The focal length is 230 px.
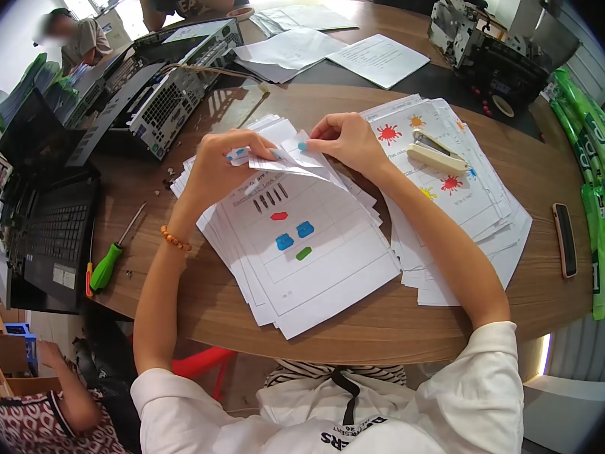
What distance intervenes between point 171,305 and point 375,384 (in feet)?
1.30

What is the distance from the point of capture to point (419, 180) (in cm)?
27.9

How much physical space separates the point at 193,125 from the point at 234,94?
9.5cm

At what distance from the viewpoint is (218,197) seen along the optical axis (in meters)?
0.24

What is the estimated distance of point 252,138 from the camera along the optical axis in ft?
0.72

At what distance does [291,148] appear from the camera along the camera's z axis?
0.30 meters

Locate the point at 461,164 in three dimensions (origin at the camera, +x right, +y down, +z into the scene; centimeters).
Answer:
(21.7, -8.5, 25.6)

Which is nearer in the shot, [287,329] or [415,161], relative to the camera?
[287,329]

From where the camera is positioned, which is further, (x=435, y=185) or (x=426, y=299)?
(x=435, y=185)

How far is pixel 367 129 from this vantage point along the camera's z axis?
0.25m

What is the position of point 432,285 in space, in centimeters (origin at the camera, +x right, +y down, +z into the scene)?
(16.3, 7.1, 25.3)

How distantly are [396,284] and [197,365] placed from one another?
67.9 centimetres

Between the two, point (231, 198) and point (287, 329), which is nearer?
point (287, 329)

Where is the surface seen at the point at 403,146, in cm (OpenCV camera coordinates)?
(14.4, -11.4, 29.8)

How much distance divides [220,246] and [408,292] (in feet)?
0.77

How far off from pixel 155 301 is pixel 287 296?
151mm

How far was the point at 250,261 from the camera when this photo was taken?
26.2 cm

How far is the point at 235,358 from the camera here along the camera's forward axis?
2.935 feet

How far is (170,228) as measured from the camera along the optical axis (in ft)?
0.73

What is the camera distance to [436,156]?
0.862ft

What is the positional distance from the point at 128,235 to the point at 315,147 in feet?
1.02
